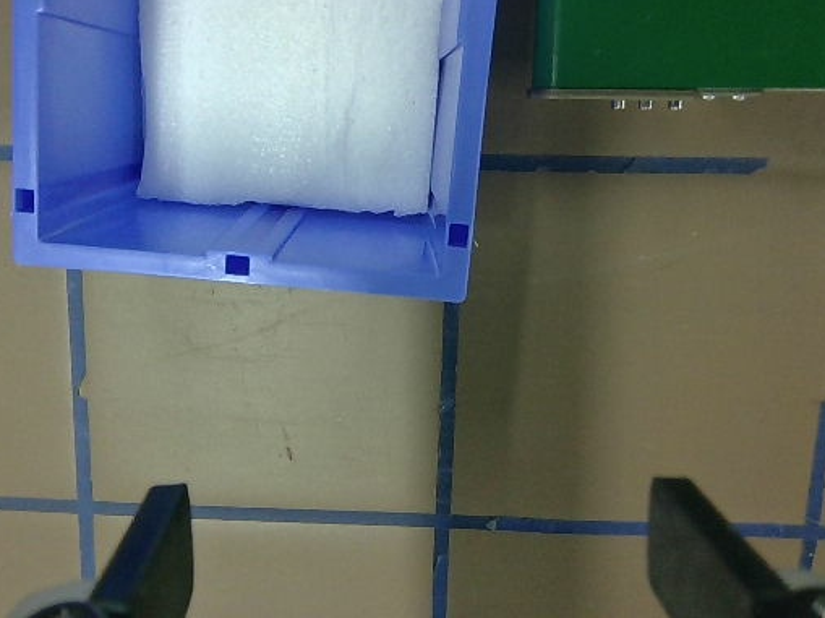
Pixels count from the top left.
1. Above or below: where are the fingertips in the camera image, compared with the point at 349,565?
Above.
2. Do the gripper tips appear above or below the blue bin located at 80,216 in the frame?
Below.
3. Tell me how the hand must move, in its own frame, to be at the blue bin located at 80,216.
14.7 cm left, 4.1 cm up and 20.8 cm forward.
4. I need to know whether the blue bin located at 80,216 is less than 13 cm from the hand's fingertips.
No.
